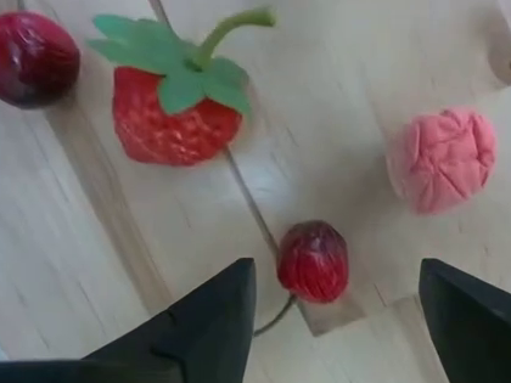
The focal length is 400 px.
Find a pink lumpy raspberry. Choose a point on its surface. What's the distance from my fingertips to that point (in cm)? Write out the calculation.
Where the fingertips would meet: pixel (350, 277), depth ≈ 10.9 cm
Pink lumpy raspberry: pixel (443, 157), depth ≈ 9.1 cm
Ahead = object depth - fingertip depth = 9.1 - 10.9 = -1.8 cm
Right of the fingertips ≈ 2.0 cm
Down from the fingertips ≈ -3.1 cm
Total distance = √(ahead² + right² + down²) = √((-1.8)² + 2.0² + (-3.1)²) = 4.1 cm
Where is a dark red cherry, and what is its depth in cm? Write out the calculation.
Position in the image: (313, 260)
Edge pixels: (313, 220), (313, 302)
Apparent span = 302 - 220 = 82 px
Actual span ≈ 2.3 cm
Distance from the camera = focal length × actual span / apparent span = 400 × 2.3 / 82 = 11.2 cm
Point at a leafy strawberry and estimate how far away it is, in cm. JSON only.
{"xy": [173, 106], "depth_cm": 8.3}
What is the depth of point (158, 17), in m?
0.112
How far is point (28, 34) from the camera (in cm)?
9.9
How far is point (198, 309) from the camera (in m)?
0.073
